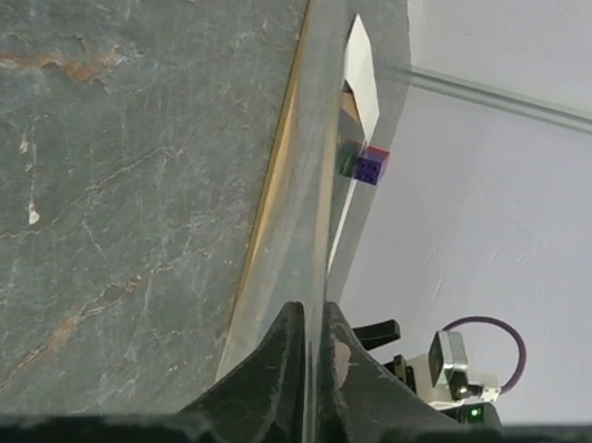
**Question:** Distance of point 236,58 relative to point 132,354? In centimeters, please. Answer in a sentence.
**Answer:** Point 132,354 and point 236,58 sit about 15.9 cm from each other.

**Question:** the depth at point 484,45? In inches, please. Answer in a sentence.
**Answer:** The range from the camera to point 484,45 is 33.3 in.

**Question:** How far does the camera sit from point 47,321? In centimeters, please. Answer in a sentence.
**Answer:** The depth of point 47,321 is 20.5 cm.

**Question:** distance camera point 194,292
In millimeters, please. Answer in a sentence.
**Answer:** The range from the camera to point 194,292 is 331 mm.

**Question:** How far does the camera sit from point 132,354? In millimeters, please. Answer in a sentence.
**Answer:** Point 132,354 is at a depth of 279 mm.

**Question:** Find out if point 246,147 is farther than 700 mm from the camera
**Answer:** no

